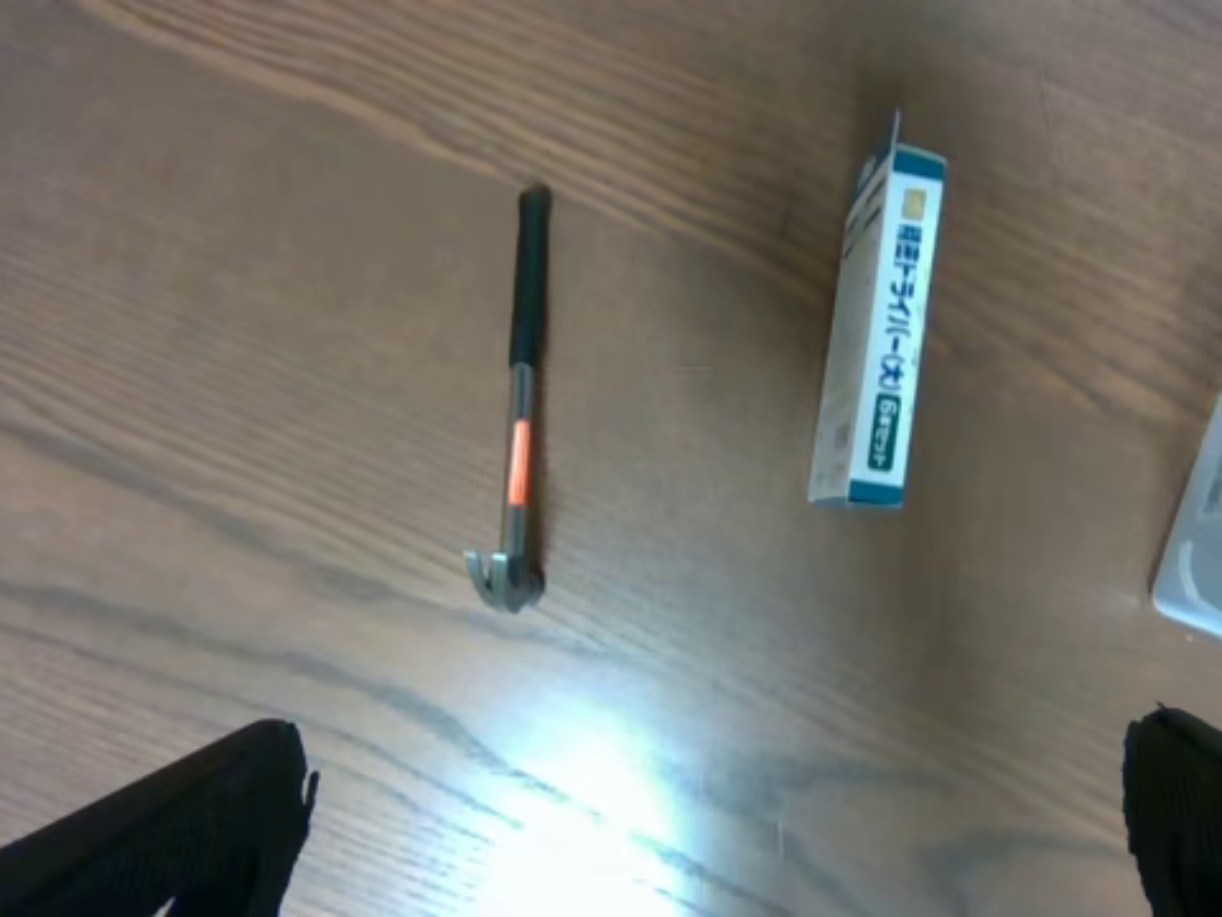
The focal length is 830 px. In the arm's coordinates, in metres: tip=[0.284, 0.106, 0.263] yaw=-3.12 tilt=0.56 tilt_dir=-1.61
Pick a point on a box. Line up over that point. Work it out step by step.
Box: pixel (892, 233)
Going straight down, the gripper lands at: (689, 597)
Gap right in the picture ≈ 0.072 m
Gap up in the picture ≈ 0.138 m
Picture right, in the arm's axes = (cos(yaw), sin(yaw)) = (cos(-3.12), sin(-3.12)) = (-1.000, -0.022)
Picture up, in the arm's axes = (-sin(yaw), cos(yaw)) = (0.022, -1.000)
Move = gap right × picture right + gap up × picture up = 0.072 × (-1.000, -0.022) + 0.138 × (0.022, -1.000) = (-0.069, -0.140) m
Goal = tip + move = (0.284, 0.106) + (-0.069, -0.140) = (0.215, -0.034) m
Length of the move = √((-0.069)² + (-0.140)²) = 0.156 m
Lined up before moving (within 0.02 m)? 0.156 ≥ 0.02, so no
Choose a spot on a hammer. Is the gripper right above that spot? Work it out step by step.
Hammer: pixel (505, 582)
Going straight down, the gripper lands at: (689, 597)
Gap right in the picture ≈ -0.073 m
Gap up in the picture ≈ 0.008 m
Picture right, in the arm's axes = (cos(yaw), sin(yaw)) = (cos(-3.12), sin(-3.12)) = (-1.000, -0.022)
Picture up, in the arm's axes = (-sin(yaw), cos(yaw)) = (0.022, -1.000)
Move = gap right × picture right + gap up × picture up = -0.073 × (-1.000, -0.022) + 0.008 × (0.022, -1.000) = (0.073, -0.006) m
Goal = tip + move = (0.284, 0.106) + (0.073, -0.006) = (0.357, 0.100) m
Length of the move = √(0.073² + (-0.006)²) = 0.073 m
Lined up (within 0.02 m)? 0.073 ≥ 0.02, so no
